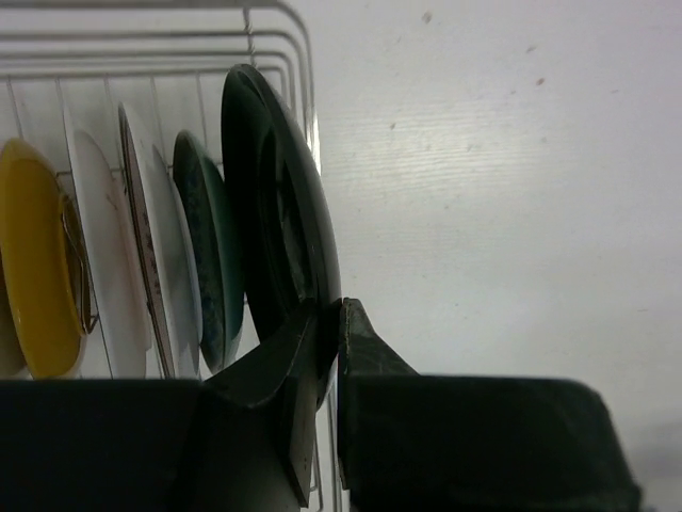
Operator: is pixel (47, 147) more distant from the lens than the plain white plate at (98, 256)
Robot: yes
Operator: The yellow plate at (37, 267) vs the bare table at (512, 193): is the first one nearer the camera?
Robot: yes
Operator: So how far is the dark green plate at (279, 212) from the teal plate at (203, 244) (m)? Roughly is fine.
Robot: approx 0.06 m
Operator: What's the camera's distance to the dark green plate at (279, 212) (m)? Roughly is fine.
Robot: The dark green plate at (279, 212) sits about 0.18 m away.
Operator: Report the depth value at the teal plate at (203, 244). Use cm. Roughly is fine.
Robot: Maybe 21 cm.
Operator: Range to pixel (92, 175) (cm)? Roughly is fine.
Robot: Around 18 cm.
